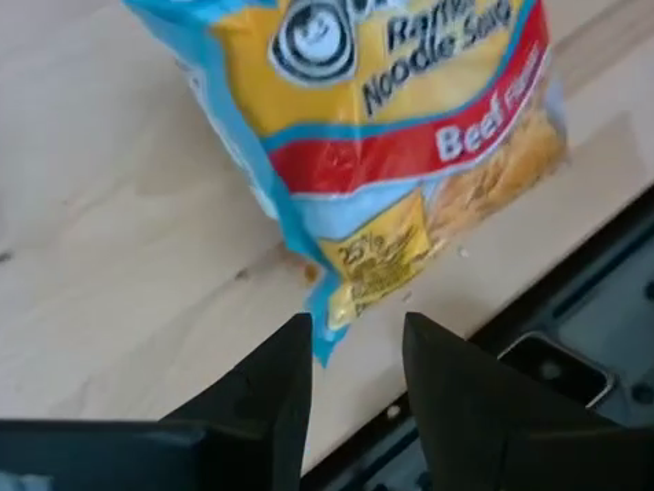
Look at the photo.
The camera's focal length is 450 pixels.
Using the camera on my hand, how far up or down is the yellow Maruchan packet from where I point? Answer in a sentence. Offset is 5.3 centimeters up.
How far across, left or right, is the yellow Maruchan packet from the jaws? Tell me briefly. 0.6 centimeters to the right.
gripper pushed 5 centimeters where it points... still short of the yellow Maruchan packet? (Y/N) N
